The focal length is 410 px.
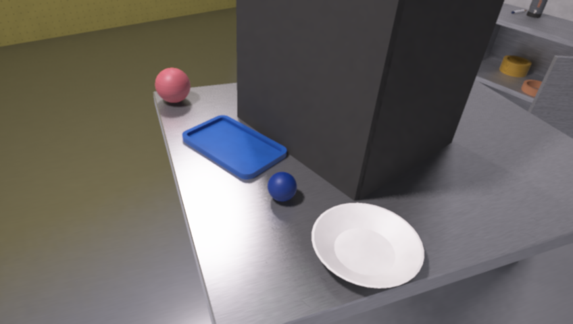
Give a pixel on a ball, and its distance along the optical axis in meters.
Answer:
(282,186), 0.566 meters

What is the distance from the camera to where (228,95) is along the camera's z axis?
0.845 m

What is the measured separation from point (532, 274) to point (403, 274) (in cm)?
145.9

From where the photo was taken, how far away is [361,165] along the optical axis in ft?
1.859

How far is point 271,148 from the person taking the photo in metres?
0.694

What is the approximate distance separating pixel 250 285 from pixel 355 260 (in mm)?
135

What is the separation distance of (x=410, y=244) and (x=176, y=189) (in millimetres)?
1532

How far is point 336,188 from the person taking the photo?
625mm

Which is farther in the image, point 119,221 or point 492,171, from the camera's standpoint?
point 119,221

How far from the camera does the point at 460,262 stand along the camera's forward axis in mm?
522

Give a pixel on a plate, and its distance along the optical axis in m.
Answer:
(367, 245), 0.530 m

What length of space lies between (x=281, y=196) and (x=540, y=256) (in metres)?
1.602

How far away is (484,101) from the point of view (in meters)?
0.899

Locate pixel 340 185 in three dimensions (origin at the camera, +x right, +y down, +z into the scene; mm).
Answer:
(82, 35, 616)

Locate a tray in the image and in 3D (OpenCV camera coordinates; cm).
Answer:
(234, 146), at (-8.8, -2.6, 69.2)

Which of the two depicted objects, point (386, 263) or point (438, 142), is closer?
point (386, 263)

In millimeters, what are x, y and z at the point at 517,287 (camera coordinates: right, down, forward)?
(894, 487, 1566)

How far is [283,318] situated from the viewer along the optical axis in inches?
17.39

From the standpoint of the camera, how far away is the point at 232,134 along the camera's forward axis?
722mm

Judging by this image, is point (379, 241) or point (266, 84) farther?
point (266, 84)
